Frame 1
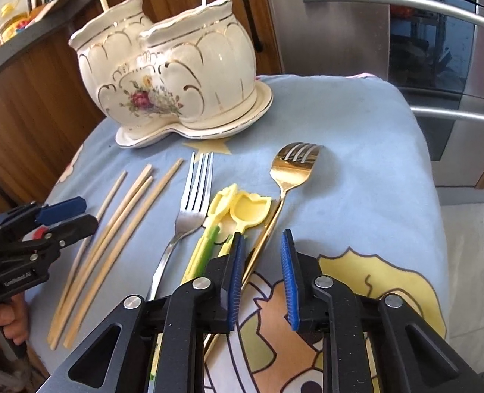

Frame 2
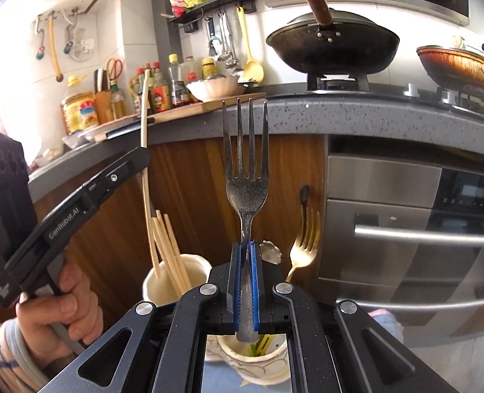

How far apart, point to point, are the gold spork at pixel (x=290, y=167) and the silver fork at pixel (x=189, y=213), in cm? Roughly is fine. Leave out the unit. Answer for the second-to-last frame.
8
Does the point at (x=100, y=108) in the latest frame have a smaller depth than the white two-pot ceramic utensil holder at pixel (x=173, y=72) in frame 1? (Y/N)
N.
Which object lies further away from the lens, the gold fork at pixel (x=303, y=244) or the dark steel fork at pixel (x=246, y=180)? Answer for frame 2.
gold fork
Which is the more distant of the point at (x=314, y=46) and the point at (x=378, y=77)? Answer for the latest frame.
point at (x=378, y=77)
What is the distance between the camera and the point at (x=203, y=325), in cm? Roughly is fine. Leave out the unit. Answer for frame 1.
7
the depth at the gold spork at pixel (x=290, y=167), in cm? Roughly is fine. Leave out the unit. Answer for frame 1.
14
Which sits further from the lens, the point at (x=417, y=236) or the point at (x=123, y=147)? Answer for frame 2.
point at (x=123, y=147)
